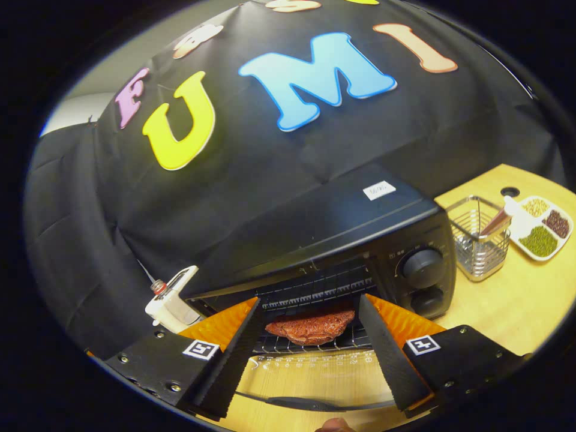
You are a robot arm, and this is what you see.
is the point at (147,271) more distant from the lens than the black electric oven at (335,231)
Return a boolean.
True
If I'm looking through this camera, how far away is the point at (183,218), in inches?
23.3in.
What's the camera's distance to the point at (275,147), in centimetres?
44.6cm.
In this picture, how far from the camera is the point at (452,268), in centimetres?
12.3cm.
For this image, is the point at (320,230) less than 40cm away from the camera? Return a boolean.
True
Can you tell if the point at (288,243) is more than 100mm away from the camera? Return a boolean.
True
